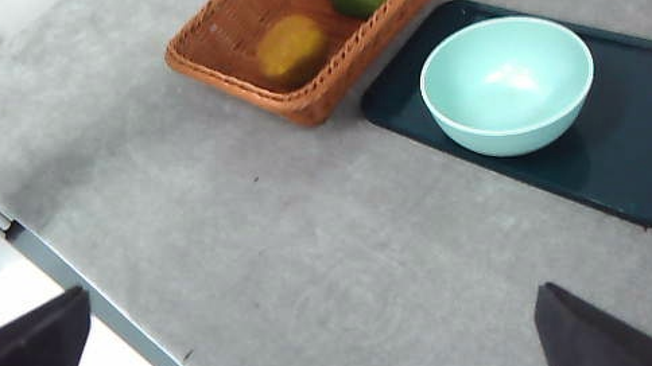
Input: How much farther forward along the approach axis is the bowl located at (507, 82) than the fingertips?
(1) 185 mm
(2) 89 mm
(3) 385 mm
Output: 3
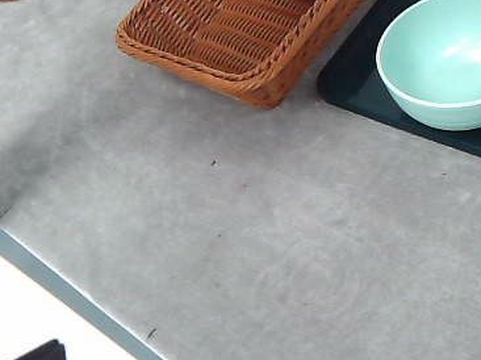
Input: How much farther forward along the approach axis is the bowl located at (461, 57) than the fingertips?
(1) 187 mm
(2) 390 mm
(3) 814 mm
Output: 2
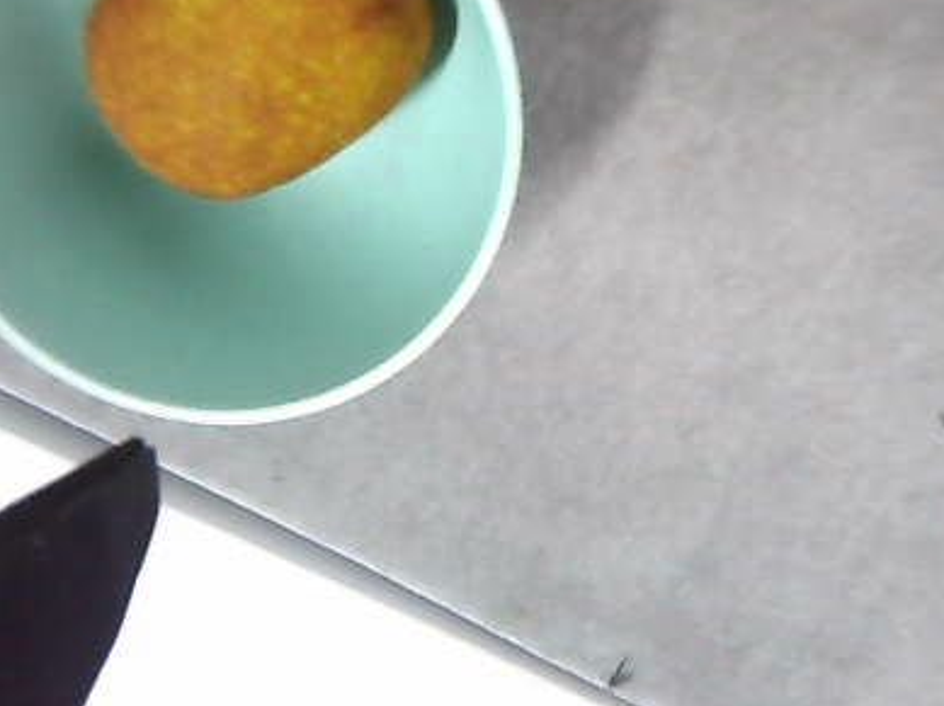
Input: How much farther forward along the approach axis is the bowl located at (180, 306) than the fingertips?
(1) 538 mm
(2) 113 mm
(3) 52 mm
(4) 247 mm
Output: 2
